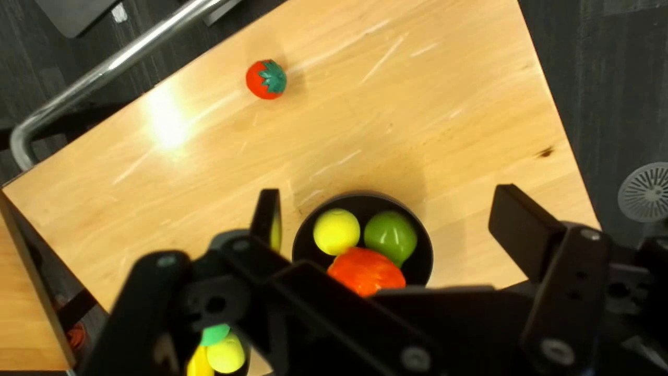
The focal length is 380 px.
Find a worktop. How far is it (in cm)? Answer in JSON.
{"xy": [443, 120], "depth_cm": 45.5}
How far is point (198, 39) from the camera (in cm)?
120.9
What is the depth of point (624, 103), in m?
1.246
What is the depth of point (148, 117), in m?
0.503
